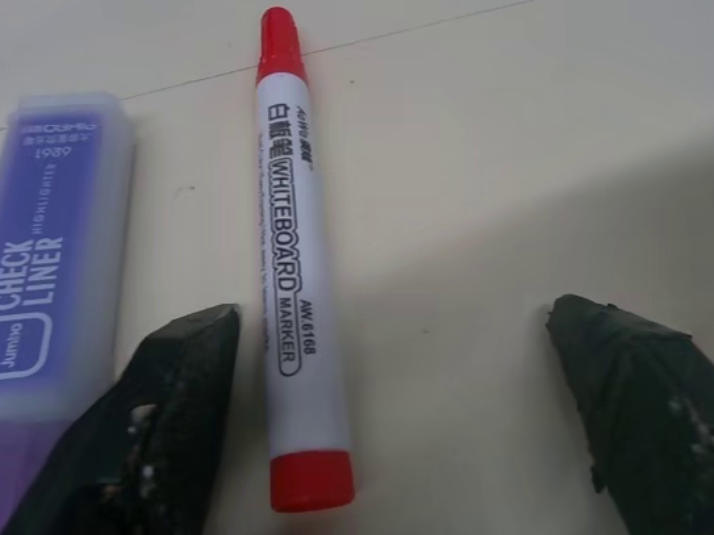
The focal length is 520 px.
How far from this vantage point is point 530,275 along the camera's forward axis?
0.373 ft

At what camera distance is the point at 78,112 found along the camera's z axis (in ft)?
0.401

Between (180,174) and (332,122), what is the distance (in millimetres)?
42

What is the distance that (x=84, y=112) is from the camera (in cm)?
12.2

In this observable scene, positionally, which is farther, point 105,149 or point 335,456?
point 105,149

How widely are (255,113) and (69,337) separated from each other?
0.080m

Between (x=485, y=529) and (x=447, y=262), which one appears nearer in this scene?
(x=485, y=529)

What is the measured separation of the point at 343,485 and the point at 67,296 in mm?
62

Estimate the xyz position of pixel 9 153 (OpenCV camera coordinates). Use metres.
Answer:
(-0.078, -0.026, 0.115)

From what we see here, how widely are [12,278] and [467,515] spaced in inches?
3.73

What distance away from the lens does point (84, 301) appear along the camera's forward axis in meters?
0.100

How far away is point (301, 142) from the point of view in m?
0.124

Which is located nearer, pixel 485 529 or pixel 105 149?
pixel 485 529

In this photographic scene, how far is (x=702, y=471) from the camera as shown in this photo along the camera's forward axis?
0.197 ft

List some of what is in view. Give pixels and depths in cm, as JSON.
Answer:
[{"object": "red marker", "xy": [292, 254], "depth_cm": 10.7}, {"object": "highlighter", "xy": [30, 259], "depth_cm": 10.0}]

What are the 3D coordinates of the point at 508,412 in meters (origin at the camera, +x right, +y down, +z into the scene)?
(0.029, 0.028, 0.099)

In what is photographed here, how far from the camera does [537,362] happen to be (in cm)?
10.3

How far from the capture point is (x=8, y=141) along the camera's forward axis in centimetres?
11.7
